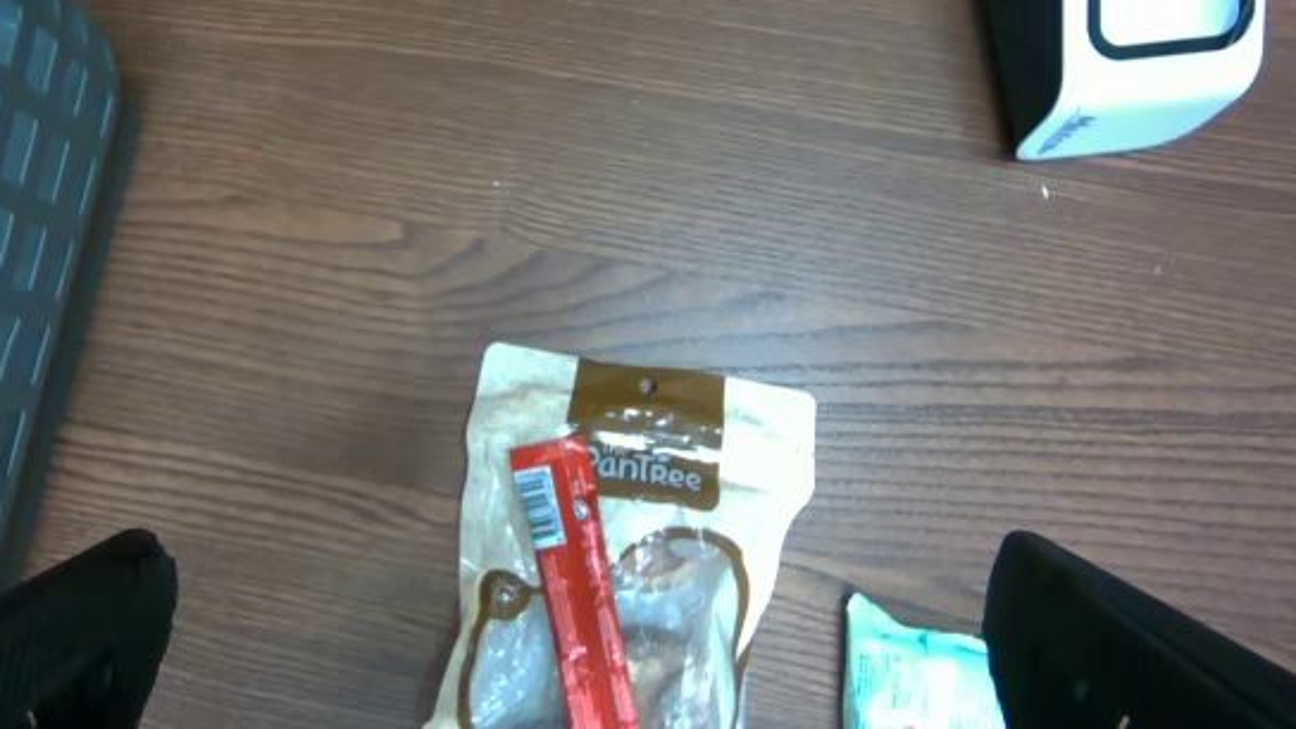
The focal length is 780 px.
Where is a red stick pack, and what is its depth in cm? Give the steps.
Location: (553, 468)
Edge pixels: (546, 594), (611, 580)
Size in the image = √((611 - 546)² + (594 - 580)²) = 66 px
True size ≈ 2.7 cm
Depth = focal length · true size / size in the image = 780 · 2.7 / 66 = 31.9 cm
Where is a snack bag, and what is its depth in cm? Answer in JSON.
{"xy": [701, 439], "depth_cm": 34.1}
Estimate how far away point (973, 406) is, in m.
0.36
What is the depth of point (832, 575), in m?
0.35
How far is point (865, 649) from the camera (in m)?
0.33
